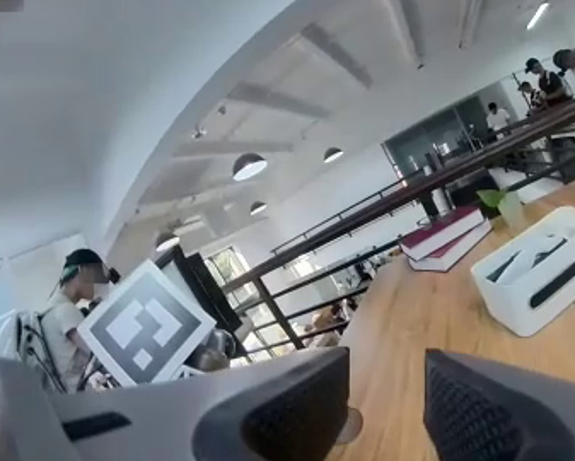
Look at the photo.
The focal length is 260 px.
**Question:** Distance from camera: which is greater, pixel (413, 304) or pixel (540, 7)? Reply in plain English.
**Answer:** The more distant is pixel (540, 7).

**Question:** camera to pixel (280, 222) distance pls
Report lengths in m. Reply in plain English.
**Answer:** Maybe 6.34m.

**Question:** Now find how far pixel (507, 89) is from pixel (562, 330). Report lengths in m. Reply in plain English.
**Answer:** Somewhere around 6.36m.

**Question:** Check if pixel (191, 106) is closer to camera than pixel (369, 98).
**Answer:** yes

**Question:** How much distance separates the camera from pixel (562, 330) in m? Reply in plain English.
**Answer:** 0.21m, roughly.

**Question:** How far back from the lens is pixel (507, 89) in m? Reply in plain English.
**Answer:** The camera is 3.72m from pixel (507, 89).

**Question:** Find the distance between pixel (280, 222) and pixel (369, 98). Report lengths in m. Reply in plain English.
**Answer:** My estimate is 3.62m.

